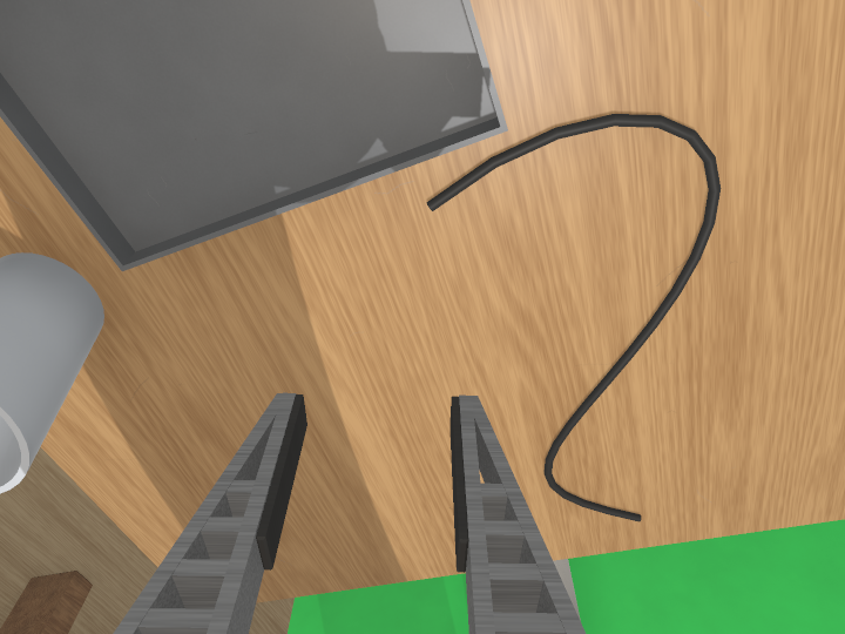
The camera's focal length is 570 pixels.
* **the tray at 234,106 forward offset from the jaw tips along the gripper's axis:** 5.0 inches
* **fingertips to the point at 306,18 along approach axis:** 5.0 inches
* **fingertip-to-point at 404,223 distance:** 5.2 inches
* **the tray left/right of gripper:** left
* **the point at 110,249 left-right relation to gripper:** left
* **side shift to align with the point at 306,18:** 1.2 inches left
